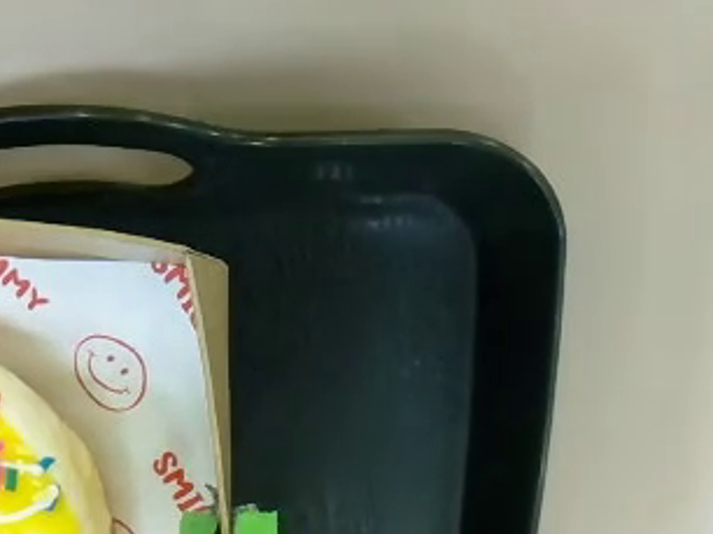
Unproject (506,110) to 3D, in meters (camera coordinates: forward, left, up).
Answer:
(0.247, -0.045, 0.046)

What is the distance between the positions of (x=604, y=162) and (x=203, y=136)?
12.3 cm

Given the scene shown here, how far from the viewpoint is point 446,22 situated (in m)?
0.238

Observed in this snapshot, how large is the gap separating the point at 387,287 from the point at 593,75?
0.296ft

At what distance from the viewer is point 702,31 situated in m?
0.246

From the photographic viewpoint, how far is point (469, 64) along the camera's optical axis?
0.794ft

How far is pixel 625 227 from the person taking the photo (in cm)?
25.9

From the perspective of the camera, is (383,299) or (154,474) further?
(383,299)

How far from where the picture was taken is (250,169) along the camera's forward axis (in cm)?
22.7

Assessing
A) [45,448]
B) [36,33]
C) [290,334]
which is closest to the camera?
[45,448]

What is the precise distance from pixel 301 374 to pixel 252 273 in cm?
3.5

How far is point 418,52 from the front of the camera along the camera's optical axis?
0.787ft

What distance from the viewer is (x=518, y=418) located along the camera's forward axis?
0.819 ft

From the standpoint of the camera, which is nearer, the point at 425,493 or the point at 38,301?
the point at 38,301

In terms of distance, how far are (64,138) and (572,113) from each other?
147 mm

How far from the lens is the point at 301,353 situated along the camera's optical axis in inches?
10.11

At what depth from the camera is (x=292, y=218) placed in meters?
0.245

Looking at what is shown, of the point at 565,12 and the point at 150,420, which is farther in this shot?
the point at 565,12

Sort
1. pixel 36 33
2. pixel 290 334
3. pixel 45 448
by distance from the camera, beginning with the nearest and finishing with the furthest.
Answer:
1. pixel 45 448
2. pixel 36 33
3. pixel 290 334

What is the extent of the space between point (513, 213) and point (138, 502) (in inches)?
5.15

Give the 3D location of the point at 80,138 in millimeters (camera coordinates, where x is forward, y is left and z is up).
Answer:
(207, 70, 34)

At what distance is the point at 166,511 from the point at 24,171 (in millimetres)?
123

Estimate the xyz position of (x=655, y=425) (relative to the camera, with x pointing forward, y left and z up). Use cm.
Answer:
(27.9, -10.6, -5.3)
